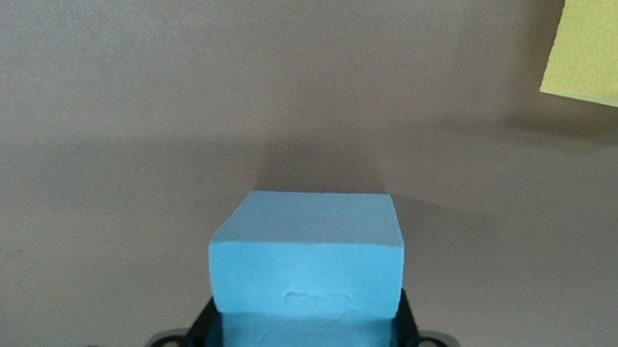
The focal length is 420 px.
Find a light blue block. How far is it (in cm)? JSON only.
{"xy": [305, 266], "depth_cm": 12.9}
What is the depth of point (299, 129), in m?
0.175
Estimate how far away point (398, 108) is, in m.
0.172
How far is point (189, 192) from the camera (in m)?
0.182
